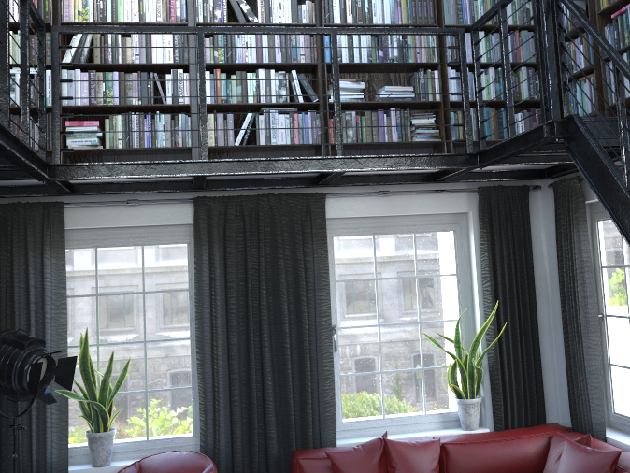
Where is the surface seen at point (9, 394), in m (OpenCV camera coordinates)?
(-1.76, 0.91, 4.97)

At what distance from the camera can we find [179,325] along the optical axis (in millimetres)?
6005

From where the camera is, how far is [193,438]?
19.5ft

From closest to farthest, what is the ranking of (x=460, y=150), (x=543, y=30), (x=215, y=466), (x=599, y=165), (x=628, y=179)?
(x=628, y=179) < (x=599, y=165) < (x=543, y=30) < (x=215, y=466) < (x=460, y=150)

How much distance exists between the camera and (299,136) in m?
5.79

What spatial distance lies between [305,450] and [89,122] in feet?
8.65

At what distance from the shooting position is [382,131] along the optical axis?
5881 mm

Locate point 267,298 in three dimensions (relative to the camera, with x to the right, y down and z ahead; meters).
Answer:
(-0.33, 0.43, 5.88)

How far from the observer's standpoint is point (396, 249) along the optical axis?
6274 millimetres

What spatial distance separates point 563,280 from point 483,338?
733 millimetres

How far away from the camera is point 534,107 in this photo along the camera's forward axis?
6.34 meters

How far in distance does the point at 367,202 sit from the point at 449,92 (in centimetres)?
101

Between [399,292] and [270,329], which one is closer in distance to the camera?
[270,329]

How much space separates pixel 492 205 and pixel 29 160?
3333mm

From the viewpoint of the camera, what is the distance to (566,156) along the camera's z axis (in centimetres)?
538

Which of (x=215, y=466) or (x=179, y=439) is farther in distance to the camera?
(x=179, y=439)

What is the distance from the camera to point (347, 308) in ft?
20.3

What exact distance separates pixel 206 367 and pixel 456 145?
2.42 meters

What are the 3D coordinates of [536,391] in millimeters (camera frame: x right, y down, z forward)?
(1632, 1138, 6139)

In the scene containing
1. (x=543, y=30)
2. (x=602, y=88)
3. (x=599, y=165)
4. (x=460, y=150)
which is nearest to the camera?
(x=599, y=165)

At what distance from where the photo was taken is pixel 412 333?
6260mm

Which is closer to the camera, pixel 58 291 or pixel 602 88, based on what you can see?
pixel 602 88

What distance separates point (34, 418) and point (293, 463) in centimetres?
172
